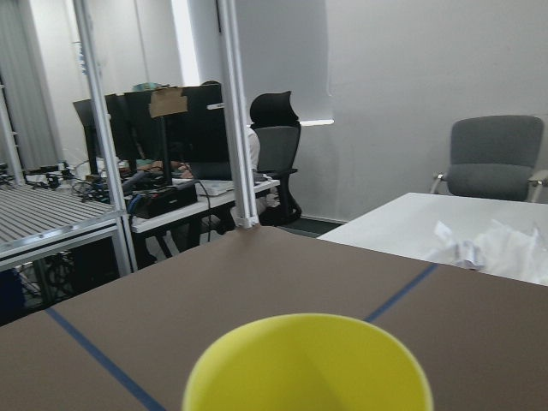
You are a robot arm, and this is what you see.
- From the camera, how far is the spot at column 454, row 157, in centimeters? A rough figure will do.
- Around 230 cm.
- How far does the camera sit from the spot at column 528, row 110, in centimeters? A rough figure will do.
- Around 211 cm.
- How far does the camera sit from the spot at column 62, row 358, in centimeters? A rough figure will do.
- Around 47 cm.
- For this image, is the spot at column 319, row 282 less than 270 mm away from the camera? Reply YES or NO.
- NO.
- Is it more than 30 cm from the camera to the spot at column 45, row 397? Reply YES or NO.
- YES.
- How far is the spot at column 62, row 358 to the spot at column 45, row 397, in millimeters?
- Around 68 mm.
